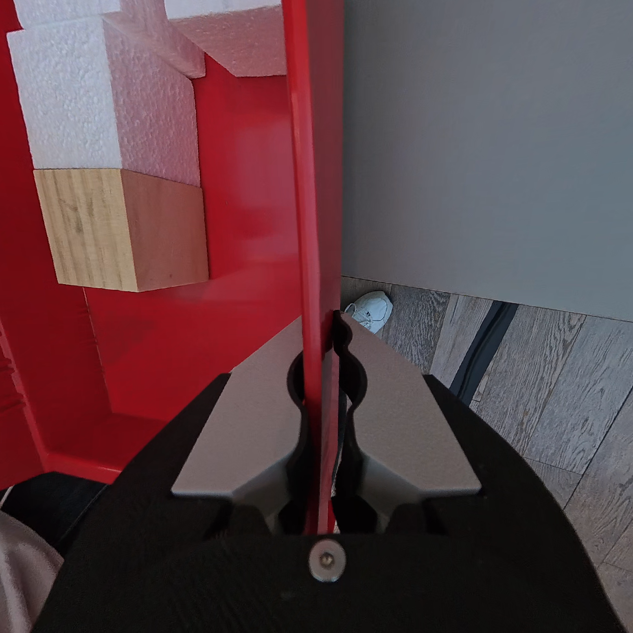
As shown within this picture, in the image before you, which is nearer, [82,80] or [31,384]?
[82,80]

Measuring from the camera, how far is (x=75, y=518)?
35.7 cm

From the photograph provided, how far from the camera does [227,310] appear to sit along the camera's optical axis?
0.202m

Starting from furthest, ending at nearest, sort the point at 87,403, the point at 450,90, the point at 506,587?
the point at 87,403 → the point at 450,90 → the point at 506,587

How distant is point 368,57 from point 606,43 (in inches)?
4.20

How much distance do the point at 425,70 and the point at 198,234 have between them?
14.7 centimetres

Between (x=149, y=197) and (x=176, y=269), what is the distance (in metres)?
0.035

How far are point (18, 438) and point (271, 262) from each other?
19.2 centimetres

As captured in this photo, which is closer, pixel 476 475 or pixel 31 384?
pixel 476 475

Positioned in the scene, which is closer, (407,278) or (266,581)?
(266,581)

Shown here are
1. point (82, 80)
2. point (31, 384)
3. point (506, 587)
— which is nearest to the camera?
point (506, 587)

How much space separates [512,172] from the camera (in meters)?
0.167

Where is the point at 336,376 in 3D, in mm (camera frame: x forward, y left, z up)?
(145, -10, -28)

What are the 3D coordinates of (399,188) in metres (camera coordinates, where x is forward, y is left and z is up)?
(0.189, -0.049, 0.074)

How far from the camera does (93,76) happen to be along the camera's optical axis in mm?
136

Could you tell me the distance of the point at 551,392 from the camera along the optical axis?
2.775 ft

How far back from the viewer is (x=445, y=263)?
7.50 inches

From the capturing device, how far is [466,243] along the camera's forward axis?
0.183 meters

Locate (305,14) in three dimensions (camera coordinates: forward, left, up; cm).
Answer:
(7.7, 0.2, 6.7)

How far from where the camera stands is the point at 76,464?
206 millimetres

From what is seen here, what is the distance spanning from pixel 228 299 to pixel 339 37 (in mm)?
134

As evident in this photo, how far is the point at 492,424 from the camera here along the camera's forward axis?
0.931m

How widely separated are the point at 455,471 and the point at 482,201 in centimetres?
16.0
